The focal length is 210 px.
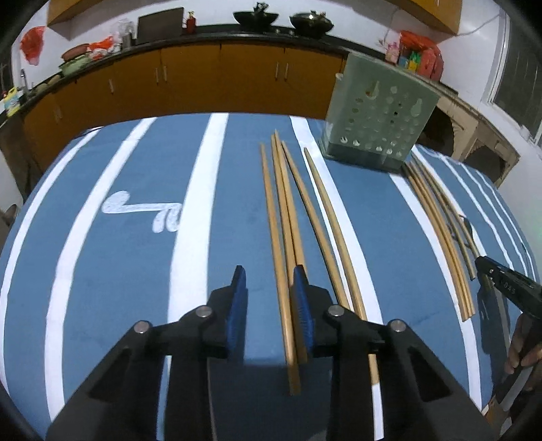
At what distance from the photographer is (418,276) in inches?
6.48

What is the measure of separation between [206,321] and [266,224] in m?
0.119

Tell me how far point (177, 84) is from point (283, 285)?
1.423m

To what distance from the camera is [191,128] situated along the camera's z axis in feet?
0.915

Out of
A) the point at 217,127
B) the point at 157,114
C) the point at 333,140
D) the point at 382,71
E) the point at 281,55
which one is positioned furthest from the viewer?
the point at 157,114

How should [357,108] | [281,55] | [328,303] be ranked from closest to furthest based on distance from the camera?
[328,303]
[357,108]
[281,55]

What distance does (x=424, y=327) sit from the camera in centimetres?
13.1

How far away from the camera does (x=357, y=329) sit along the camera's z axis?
2.65 inches

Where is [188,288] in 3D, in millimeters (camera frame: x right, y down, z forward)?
(-61, 49, 138)

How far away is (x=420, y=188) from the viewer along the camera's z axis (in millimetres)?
256

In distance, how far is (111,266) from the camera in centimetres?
13.5

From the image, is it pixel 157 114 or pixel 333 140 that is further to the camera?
pixel 157 114

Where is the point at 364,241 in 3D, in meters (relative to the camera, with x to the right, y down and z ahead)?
(0.090, 0.020, 0.185)

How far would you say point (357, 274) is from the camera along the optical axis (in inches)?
6.37

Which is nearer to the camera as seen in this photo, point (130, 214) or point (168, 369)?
point (168, 369)

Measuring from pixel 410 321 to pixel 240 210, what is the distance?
18.6 cm

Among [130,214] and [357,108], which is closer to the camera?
[130,214]

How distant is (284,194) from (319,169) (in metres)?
0.072

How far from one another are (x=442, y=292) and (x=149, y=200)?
12.55 inches

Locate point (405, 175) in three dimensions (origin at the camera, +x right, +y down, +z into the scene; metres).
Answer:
(0.214, -0.071, 0.277)

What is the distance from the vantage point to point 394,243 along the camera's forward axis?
7.37 inches

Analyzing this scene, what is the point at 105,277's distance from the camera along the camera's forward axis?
0.420 feet

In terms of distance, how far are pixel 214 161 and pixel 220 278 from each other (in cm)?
14.5
